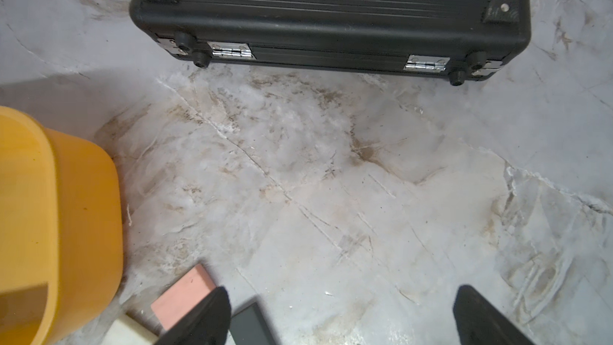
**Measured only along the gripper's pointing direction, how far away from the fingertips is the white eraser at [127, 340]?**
About 2.1 in

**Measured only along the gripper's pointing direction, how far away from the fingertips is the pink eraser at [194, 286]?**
About 3.0 in

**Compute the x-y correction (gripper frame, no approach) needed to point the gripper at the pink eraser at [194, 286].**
Left 4.8 in, then down 3.6 in

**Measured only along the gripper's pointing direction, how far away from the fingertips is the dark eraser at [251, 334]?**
About 2.2 in

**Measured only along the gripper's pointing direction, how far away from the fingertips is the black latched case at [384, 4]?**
About 5.7 in

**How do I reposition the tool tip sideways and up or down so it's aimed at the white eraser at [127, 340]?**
Left 6.8 in, then down 4.8 in

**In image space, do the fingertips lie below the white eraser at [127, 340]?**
No

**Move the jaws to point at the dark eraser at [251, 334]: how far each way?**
Left 2.9 in, then down 4.7 in

